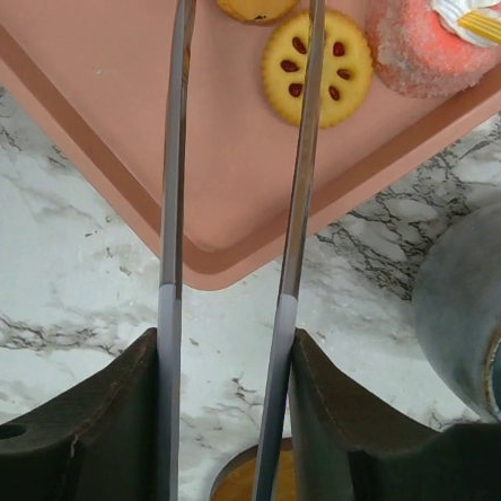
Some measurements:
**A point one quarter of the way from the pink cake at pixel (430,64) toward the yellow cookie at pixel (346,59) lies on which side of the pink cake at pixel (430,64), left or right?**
Left.

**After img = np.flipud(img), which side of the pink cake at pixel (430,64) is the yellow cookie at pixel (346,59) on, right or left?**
Left.

